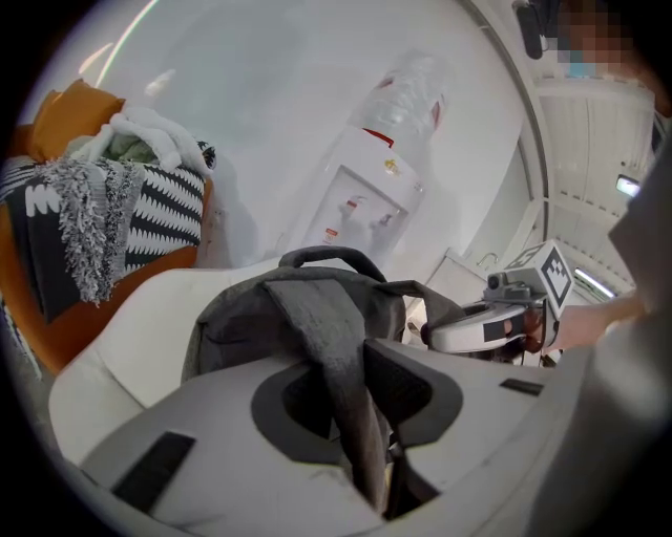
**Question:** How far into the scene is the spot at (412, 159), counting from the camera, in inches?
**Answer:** 17.5 inches.

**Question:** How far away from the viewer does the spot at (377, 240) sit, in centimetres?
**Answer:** 46.2 centimetres.

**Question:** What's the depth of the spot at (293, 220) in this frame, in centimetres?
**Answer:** 63.9 centimetres.

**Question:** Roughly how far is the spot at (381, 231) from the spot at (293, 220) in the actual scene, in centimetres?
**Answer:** 38.5 centimetres.

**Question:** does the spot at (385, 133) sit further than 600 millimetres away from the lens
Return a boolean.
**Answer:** False

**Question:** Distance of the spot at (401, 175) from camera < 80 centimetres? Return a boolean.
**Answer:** True

